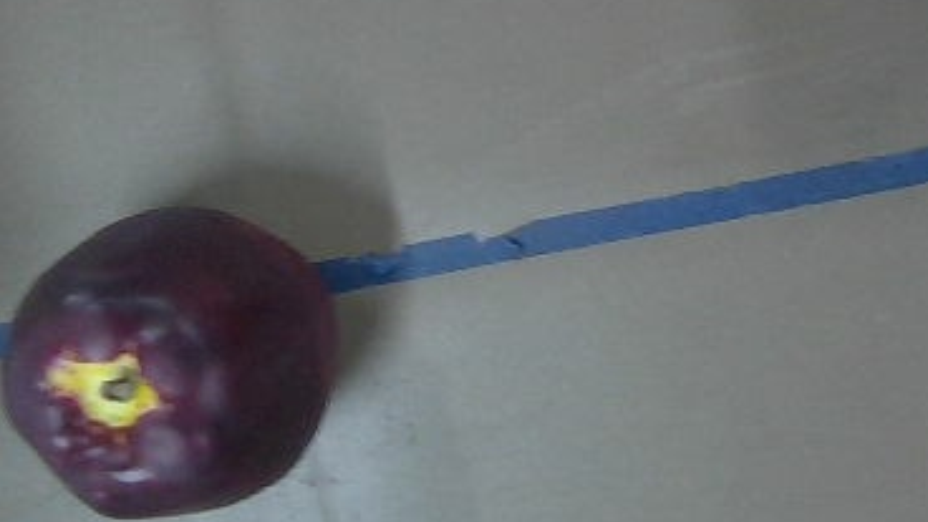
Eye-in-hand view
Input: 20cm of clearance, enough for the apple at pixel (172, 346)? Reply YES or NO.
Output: YES.
